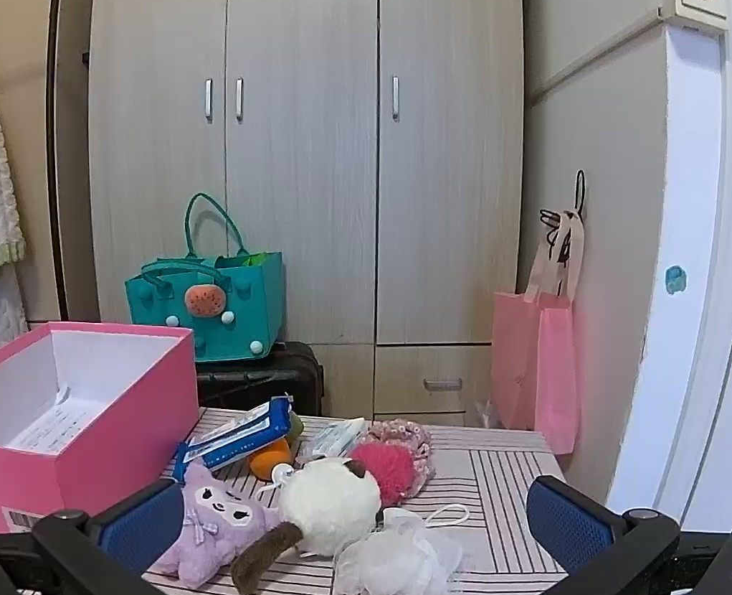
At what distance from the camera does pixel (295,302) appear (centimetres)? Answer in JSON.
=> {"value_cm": 129.0}
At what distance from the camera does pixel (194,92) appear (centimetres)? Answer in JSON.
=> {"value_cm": 115.8}
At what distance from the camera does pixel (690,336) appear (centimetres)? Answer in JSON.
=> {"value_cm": 64.2}
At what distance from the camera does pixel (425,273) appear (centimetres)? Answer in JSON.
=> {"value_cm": 129.6}
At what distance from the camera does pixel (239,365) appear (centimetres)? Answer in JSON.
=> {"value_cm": 111.7}
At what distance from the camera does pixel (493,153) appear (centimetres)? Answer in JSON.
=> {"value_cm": 123.7}
